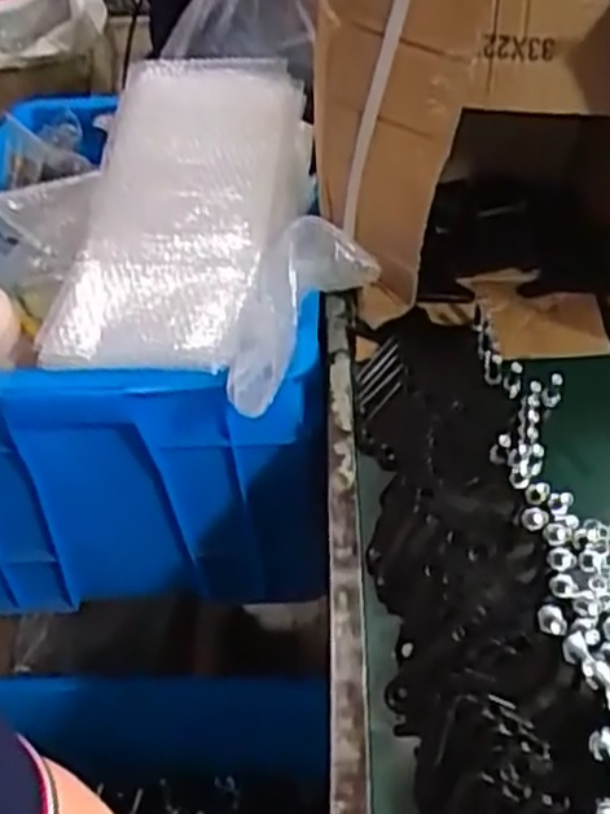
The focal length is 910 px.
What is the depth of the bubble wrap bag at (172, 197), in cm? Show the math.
Edge pixels: (245, 60), (139, 367)
Actual span ≈ 27.0 cm
Span in pixels = √((245 - 139)² + (367 - 60)²) = 325 px
Distance = focal length · actual span / span in pixels = 910 · 27.0 / 325 = 75.6 cm
